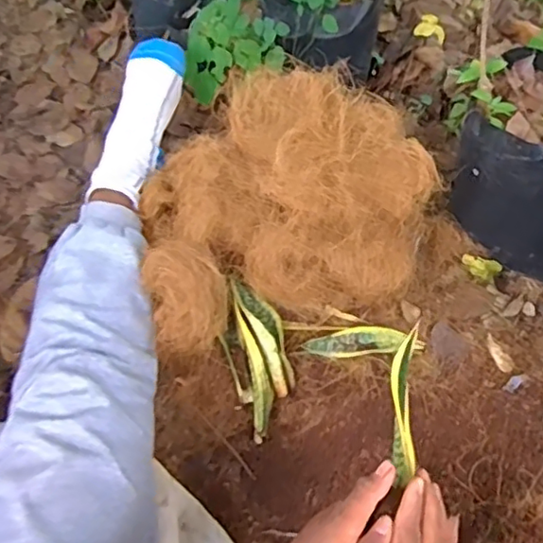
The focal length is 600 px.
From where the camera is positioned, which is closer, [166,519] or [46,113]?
[166,519]

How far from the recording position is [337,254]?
742 mm

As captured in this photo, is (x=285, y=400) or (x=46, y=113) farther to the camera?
(x=46, y=113)

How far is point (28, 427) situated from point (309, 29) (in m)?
0.701

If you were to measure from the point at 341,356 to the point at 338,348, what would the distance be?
1.2 cm

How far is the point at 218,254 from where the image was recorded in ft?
2.561

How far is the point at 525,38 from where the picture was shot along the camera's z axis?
1058 millimetres

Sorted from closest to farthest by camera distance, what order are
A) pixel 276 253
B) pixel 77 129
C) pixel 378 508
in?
pixel 378 508, pixel 276 253, pixel 77 129

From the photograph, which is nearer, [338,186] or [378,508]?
[378,508]

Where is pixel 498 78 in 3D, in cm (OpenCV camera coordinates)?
(30.3, -25.8, 80.5)

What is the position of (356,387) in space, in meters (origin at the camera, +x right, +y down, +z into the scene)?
(0.104, 0.142, 0.736)

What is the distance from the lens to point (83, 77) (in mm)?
1090

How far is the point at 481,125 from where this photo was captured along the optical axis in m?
0.737

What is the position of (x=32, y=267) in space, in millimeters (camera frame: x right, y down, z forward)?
(-342, -6, 857)

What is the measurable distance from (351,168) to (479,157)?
166 mm

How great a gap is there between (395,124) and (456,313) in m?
0.263

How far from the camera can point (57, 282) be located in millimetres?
726

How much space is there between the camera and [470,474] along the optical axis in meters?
0.693

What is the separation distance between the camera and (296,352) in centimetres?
74.9

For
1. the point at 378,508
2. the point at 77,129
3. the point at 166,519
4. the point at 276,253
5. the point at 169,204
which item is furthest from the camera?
the point at 77,129

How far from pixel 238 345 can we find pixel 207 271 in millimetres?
105

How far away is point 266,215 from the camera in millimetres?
769

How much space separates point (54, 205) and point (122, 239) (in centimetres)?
22.9
